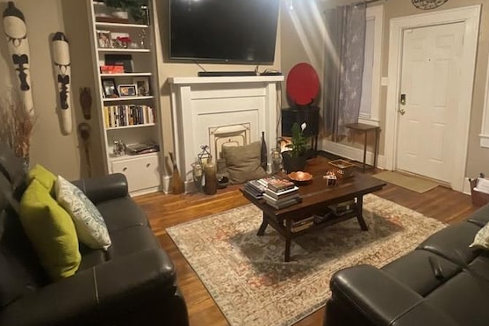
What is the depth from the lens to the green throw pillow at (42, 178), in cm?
172.9
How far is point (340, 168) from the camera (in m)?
2.723
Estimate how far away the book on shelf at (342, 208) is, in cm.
261.5
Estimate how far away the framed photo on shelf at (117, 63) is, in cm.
339.2
